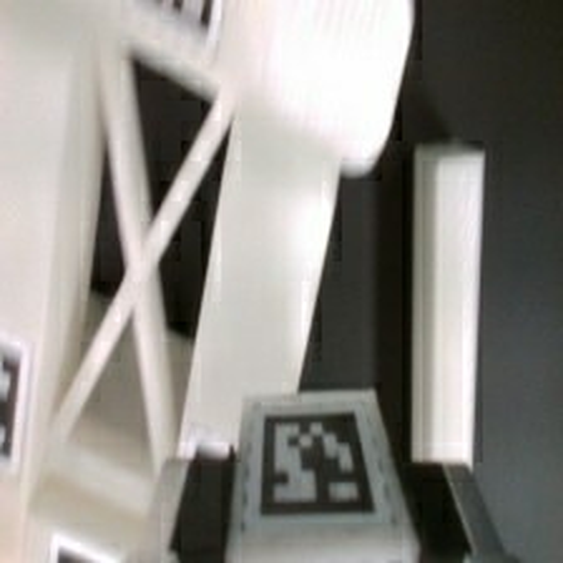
Given the surface at 338,282 and the surface at 26,420, the farther one from the lens is the surface at 338,282.
Seen from the camera, of the surface at 23,232 and the surface at 159,147 the further one is the surface at 159,147.
As far as I can tell, the surface at 345,363 is 21.9 cm from the camera.
